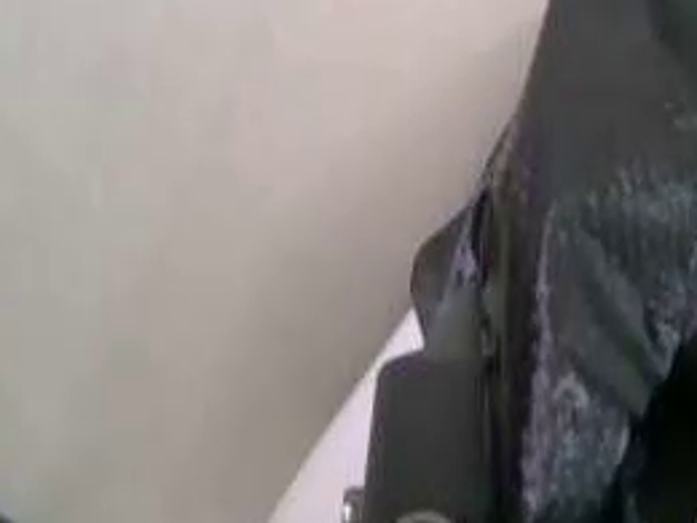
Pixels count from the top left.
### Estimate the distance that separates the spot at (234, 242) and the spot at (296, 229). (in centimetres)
about 3.1 cm

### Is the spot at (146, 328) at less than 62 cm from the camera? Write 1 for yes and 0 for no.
1

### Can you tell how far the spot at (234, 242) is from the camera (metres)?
about 0.419 m

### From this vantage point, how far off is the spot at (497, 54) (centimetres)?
about 35.8 cm

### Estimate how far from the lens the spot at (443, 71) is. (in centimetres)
about 36.4 cm

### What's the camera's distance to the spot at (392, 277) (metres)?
about 0.415 m

